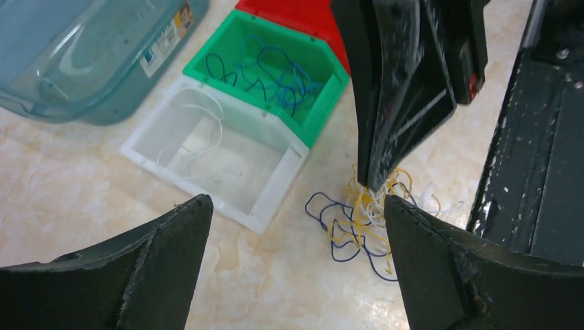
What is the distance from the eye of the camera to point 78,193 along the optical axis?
0.398 metres

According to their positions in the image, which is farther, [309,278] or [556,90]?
[556,90]

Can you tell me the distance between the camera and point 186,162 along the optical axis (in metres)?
0.404

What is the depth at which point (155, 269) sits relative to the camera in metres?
0.092

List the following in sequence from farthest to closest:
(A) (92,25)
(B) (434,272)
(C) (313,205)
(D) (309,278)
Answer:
(A) (92,25), (C) (313,205), (D) (309,278), (B) (434,272)

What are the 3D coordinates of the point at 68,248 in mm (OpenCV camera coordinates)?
(-288, 105, 370)

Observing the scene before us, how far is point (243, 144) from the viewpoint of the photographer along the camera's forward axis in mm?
410

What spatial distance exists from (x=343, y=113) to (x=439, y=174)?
15.1 centimetres

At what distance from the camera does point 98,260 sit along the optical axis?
71mm

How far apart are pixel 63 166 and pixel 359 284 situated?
430 mm

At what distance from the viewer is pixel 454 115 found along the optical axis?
1.351ft

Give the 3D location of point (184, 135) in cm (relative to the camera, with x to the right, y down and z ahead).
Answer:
(-15.5, -4.1, 41.0)

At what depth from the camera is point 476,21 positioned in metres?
0.154

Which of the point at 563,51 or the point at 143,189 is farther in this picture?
the point at 563,51

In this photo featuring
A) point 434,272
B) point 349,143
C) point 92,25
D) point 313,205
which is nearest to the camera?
point 434,272

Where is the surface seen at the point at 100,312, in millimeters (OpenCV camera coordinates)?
(-44, 34, 67)

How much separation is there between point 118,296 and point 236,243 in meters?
0.298

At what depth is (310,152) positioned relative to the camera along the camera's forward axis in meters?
0.402

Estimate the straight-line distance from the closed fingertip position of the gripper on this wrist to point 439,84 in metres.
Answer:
0.115

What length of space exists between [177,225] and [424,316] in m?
0.092

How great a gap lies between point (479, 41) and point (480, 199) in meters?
0.264

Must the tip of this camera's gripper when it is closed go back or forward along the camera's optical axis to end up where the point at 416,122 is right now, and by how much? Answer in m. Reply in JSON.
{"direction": "forward", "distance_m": 0.048}

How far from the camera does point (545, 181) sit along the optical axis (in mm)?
367

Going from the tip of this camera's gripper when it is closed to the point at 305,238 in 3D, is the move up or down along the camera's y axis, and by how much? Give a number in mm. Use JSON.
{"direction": "down", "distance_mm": 70}

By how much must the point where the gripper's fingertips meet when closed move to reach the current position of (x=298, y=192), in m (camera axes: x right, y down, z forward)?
(0.002, 0.016, 0.233)

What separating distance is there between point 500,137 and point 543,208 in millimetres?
102
